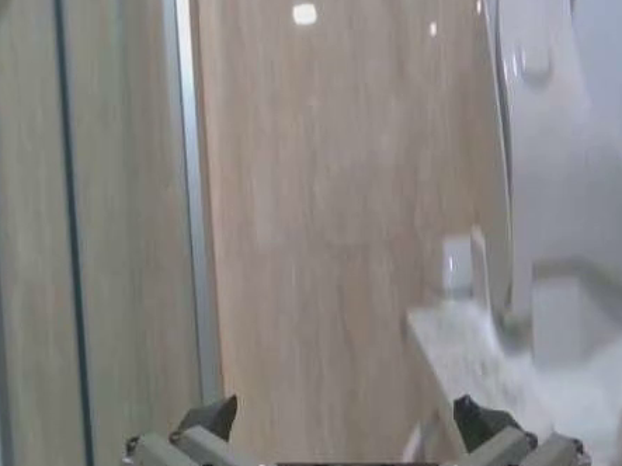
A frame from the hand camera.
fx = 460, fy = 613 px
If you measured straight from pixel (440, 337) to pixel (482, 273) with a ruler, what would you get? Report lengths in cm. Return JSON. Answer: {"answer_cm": 10.7}
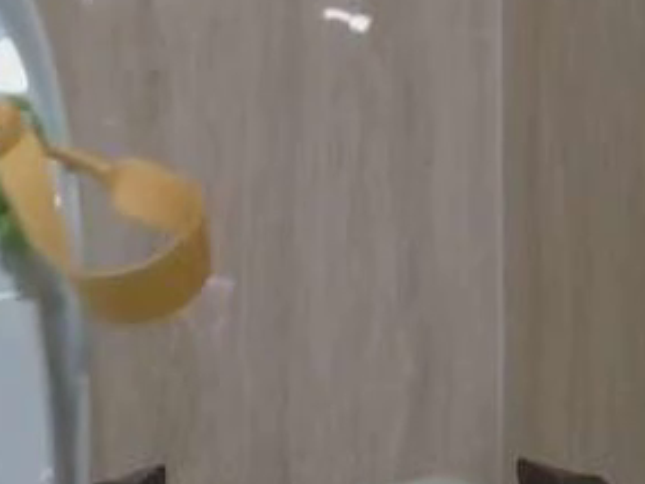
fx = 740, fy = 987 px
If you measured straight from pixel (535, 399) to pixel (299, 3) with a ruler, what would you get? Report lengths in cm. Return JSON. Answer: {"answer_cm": 32.4}
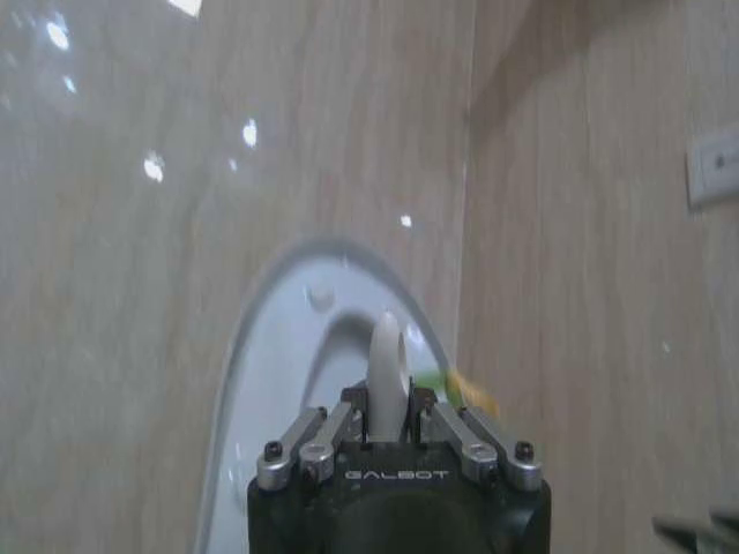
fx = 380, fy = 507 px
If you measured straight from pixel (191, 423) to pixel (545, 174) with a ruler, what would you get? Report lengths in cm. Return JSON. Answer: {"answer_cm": 89.6}
